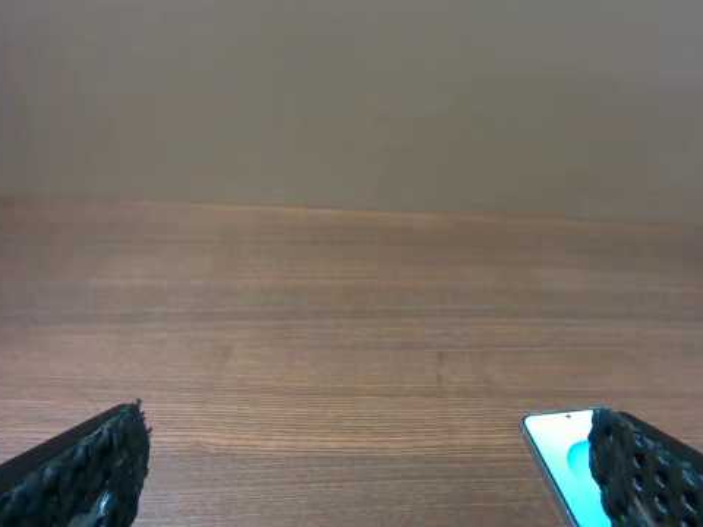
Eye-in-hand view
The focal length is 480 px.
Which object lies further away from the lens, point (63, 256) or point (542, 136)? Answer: point (542, 136)
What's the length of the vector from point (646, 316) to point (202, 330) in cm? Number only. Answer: 40.3
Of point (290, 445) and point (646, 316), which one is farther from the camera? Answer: point (646, 316)
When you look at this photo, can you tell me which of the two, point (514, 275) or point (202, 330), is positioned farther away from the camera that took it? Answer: point (514, 275)
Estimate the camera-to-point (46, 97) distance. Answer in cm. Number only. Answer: 54.3
